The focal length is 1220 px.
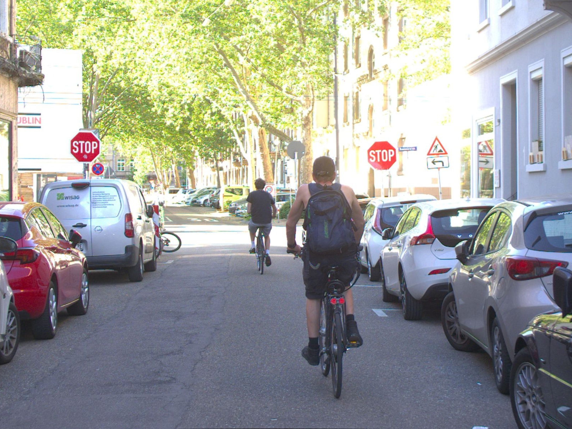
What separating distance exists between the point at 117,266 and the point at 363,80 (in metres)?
51.9

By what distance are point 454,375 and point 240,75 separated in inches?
2515

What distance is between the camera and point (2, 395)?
360 inches

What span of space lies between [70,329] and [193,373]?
404cm

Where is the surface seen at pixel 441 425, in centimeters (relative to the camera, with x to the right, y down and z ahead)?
(103, 138, 810)

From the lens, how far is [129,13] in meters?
60.3

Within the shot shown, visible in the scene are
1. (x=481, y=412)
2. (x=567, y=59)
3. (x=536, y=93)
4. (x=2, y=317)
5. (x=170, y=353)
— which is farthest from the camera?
(x=536, y=93)

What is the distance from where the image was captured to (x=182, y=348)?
38.2ft

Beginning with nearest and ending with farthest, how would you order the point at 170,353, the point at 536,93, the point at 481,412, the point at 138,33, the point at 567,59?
the point at 481,412 < the point at 170,353 < the point at 567,59 < the point at 536,93 < the point at 138,33

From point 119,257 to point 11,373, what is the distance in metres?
10.3

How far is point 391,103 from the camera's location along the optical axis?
212ft

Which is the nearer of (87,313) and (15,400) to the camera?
(15,400)

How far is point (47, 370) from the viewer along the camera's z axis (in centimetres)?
1053

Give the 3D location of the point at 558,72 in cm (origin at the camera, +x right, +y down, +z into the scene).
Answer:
(517, -268, 2328)

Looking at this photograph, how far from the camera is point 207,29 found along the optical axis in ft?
185

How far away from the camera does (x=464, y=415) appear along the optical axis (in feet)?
27.9

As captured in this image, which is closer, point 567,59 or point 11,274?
point 11,274

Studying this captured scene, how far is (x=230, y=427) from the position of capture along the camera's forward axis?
7816mm

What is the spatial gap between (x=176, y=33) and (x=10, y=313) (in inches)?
1917

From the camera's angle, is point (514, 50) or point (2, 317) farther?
point (514, 50)

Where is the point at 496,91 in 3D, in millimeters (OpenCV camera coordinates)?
(5021, -2903, 29252)

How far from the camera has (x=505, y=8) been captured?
28.2 meters

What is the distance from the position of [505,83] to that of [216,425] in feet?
71.3
